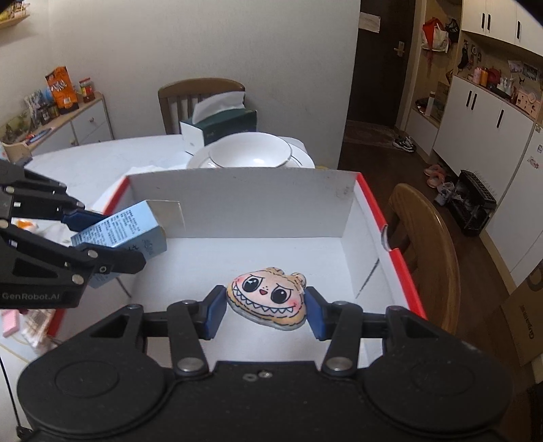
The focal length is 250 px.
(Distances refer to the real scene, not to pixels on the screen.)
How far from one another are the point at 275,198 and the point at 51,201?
23.6cm

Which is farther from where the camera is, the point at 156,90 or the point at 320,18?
the point at 156,90

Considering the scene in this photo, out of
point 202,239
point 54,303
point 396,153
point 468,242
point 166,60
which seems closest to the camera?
point 54,303

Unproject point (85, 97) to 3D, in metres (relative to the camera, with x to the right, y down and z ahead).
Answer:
(-0.954, -0.711, 0.936)

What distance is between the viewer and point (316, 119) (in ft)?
3.85

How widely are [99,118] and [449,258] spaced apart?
151.1 cm

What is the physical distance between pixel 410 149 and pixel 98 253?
278.0 cm

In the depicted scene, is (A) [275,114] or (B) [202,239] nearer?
(B) [202,239]

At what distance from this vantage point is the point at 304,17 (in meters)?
0.80

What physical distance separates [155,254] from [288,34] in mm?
1143

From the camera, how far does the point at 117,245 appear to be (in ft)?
0.51

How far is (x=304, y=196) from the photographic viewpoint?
297 mm

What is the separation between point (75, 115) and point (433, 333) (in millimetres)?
1353

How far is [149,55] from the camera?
0.91 metres

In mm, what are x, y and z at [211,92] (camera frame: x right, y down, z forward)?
(-251, -647, 1030)

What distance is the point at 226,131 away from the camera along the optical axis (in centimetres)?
48.0

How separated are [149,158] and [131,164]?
4.4cm

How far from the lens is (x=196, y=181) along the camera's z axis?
27.9 centimetres

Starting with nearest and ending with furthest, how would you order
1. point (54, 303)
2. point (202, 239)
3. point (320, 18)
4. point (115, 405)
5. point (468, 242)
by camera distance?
point (115, 405) → point (54, 303) → point (202, 239) → point (320, 18) → point (468, 242)

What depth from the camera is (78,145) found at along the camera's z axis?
35.66 inches

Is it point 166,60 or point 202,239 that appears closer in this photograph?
point 202,239

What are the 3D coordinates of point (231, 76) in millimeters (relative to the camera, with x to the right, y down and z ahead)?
(-162, -732, 1025)

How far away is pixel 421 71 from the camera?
1.95m
